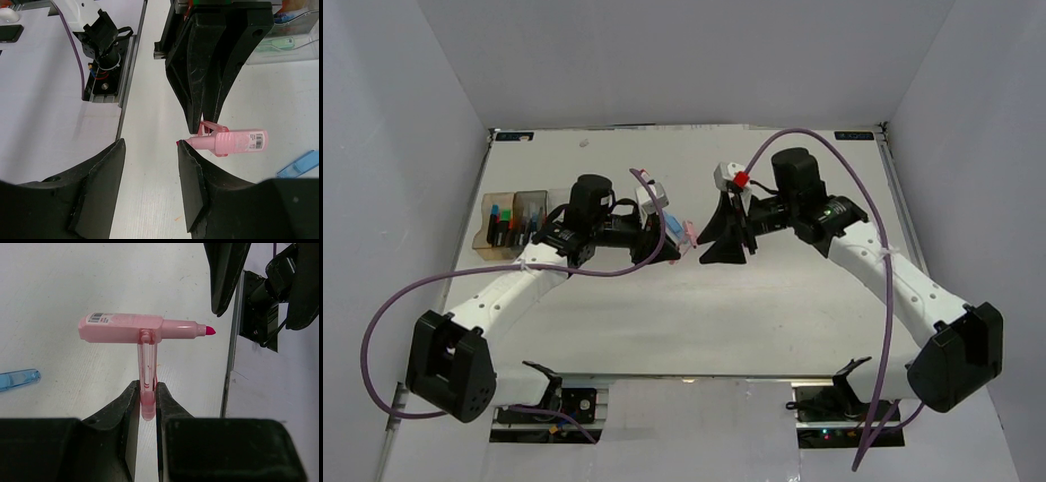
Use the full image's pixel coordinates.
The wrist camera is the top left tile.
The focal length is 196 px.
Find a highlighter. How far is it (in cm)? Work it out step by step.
Pixel: (234, 142)
Opposite edges: (223, 156), (228, 129)
Span in the image = sqrt((228 - 223)**2 + (156 - 129)**2) = 27 px
True span ~ 2.3 cm
Depth = focal length * true span / span in the image = 196 * 2.3 / 27 = 16.7 cm
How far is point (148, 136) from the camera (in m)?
0.44
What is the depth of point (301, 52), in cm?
44.6
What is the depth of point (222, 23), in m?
0.13
